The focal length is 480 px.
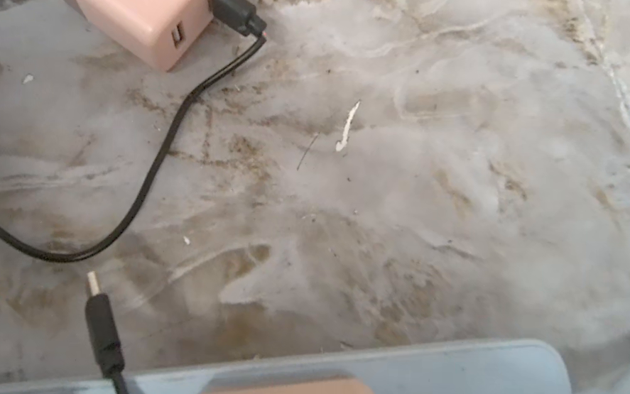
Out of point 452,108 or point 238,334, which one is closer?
point 238,334

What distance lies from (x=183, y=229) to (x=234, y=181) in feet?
0.07

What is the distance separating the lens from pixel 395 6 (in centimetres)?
17.7

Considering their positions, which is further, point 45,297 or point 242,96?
point 242,96

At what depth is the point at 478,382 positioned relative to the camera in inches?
4.78

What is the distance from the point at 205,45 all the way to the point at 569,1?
139mm

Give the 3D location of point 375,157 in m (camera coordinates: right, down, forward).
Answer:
(0.020, -0.013, 0.163)

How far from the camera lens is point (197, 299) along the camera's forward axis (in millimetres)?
147

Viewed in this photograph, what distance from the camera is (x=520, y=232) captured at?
0.537 feet

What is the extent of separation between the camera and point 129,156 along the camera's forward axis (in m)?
0.15

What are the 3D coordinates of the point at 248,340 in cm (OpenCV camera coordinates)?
(-2.1, 4.0, 14.6)

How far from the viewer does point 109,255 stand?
14.6cm

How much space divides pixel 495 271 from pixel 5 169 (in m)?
0.16

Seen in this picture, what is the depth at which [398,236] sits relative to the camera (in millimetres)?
158

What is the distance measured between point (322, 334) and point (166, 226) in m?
0.06

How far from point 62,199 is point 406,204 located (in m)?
0.11

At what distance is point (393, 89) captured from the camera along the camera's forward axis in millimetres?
169

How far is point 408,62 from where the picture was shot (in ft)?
0.56

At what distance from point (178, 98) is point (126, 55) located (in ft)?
0.08

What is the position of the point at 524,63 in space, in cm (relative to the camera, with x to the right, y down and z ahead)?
(7.6, -4.6, 17.8)
